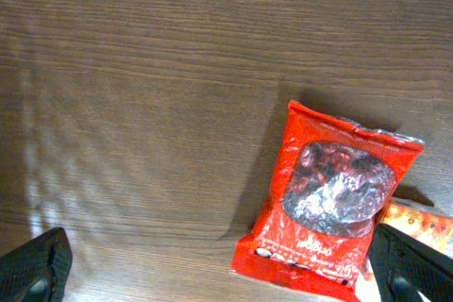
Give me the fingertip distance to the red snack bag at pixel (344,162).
Approximately 181 mm

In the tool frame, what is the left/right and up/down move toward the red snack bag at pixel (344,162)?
Right by 99 mm, then down by 57 mm

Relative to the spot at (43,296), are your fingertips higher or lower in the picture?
Higher

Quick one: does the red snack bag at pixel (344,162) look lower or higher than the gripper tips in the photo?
Higher

